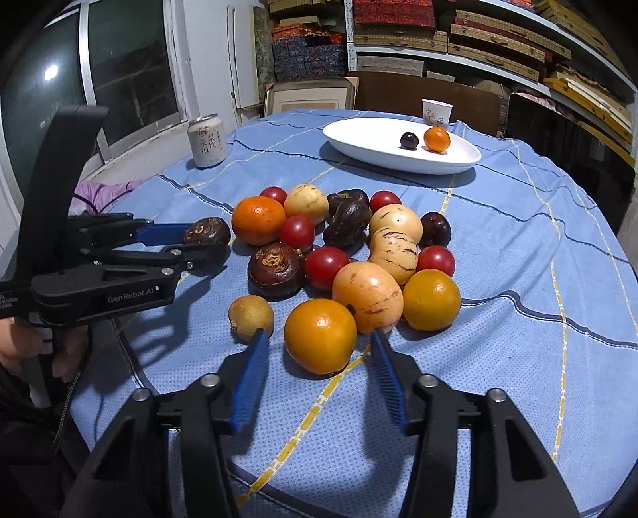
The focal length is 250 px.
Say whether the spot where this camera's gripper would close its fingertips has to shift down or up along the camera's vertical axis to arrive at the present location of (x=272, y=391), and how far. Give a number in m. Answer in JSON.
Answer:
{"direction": "down", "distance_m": 0.027}

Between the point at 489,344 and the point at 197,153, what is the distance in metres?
0.461

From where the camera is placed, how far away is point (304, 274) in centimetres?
16.7

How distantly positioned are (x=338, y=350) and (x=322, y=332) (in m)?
0.011

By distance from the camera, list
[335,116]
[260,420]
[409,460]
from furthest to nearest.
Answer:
[335,116] → [260,420] → [409,460]

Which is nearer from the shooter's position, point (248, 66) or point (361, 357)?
point (361, 357)

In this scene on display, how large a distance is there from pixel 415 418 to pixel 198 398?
0.224 ft

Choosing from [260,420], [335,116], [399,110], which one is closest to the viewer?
[260,420]

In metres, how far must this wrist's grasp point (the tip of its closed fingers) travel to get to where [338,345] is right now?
0.019

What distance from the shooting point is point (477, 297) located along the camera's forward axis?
153mm

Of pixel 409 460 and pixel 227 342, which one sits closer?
pixel 409 460

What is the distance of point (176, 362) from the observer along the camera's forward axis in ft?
0.423

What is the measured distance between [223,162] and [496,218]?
413 mm

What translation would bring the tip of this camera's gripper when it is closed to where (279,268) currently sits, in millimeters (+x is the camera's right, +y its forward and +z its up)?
(-28, 30, 39)

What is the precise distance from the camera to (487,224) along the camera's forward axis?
21.5 centimetres

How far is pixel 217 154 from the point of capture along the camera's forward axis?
35.9cm

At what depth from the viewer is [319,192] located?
0.647 feet

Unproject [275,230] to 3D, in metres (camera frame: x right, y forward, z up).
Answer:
(-0.036, 0.191, 0.032)

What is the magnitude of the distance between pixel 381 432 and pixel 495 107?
147.7cm

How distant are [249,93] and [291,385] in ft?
5.860

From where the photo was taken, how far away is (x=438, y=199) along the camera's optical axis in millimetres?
249

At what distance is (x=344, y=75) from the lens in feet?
3.845

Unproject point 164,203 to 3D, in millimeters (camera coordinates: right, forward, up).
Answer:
(-221, 287, 96)

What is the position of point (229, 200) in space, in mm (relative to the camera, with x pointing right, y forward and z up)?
(-109, 272, 86)

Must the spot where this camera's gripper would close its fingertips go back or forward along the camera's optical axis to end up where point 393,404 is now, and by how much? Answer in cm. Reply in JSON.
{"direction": "back", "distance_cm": 5.4}

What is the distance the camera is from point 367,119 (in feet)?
1.349

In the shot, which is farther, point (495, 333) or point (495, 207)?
point (495, 207)
